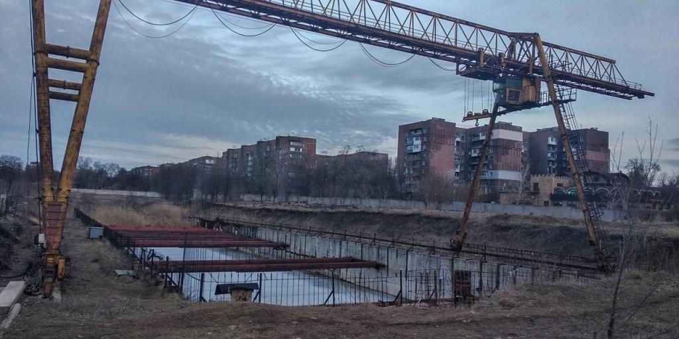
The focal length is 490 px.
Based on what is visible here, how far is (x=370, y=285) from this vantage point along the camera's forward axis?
25.7 metres

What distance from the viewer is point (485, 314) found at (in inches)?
339

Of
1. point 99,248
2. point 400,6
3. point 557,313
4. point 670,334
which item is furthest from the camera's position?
point 99,248

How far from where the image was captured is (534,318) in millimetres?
8445

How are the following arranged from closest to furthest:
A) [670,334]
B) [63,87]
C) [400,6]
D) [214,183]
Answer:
[670,334] → [63,87] → [400,6] → [214,183]

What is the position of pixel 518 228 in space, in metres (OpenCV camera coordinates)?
(10.45, 3.42, 28.72)

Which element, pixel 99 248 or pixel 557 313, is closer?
pixel 557 313

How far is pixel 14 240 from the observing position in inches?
878

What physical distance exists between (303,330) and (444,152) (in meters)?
56.7

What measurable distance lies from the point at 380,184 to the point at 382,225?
80.2 feet

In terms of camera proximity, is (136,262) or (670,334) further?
(136,262)

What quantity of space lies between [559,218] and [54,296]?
90.1 ft

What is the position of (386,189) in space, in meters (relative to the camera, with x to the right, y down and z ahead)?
(5.93, 2.57, 62.56)

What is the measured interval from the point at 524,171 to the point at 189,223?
1307 inches

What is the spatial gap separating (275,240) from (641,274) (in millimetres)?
28539

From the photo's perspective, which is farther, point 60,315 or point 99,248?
point 99,248

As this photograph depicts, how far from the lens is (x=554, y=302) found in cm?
1000

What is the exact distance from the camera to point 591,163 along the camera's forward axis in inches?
1928

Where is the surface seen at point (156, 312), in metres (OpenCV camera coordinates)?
(-3.20, 2.51, 8.62)

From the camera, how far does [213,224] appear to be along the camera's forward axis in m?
42.1

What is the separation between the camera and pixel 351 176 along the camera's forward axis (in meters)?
65.8

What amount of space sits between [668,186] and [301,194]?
58650 millimetres

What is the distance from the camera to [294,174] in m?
76.5
